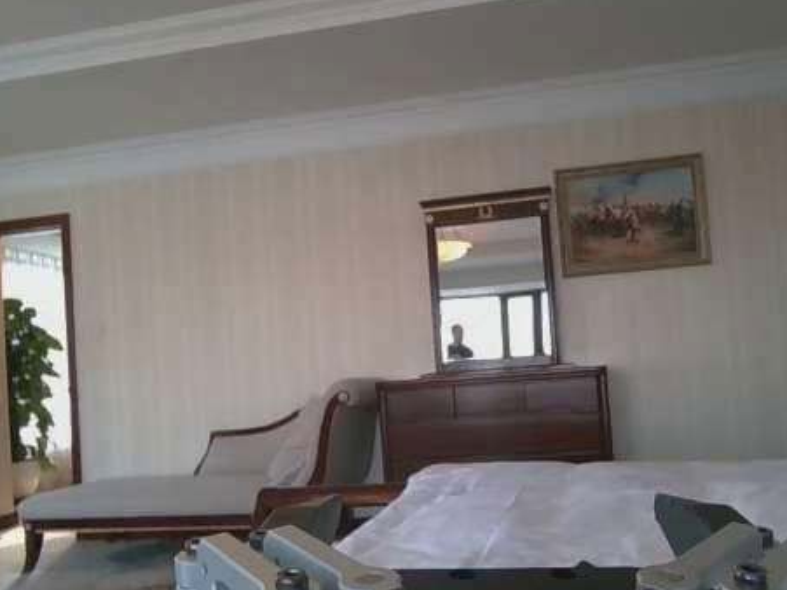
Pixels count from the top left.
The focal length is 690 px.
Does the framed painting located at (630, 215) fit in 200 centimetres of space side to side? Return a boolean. True
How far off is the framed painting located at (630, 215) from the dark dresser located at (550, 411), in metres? Approx. 1.196 metres.
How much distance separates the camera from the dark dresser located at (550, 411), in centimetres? Approx. 330.7 centimetres.
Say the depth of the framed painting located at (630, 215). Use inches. Approx. 145.8 inches.
